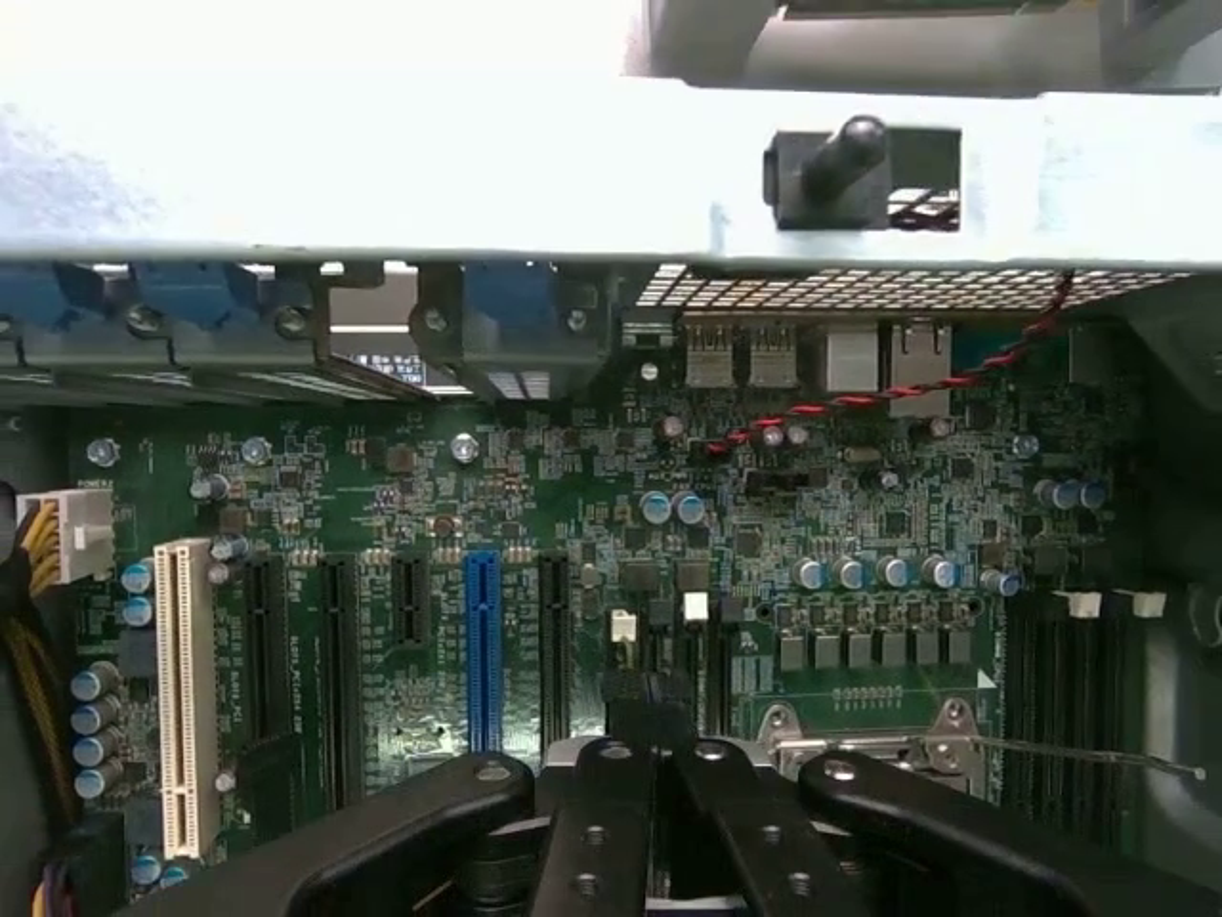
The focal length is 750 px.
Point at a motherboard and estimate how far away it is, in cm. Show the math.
Location: (422, 581)
Opposite edges: (81, 655), (1111, 552)
Apparent size = √((1111 − 81)² + (655 − 552)²) = 1035 px
Physical size ≈ 31.1 cm
Distance = focal length × physical size ÷ apparent size = 750 × 31.1 ÷ 1035 = 22.5 cm
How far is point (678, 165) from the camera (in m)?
0.070
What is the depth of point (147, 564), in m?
0.206
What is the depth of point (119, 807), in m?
0.214
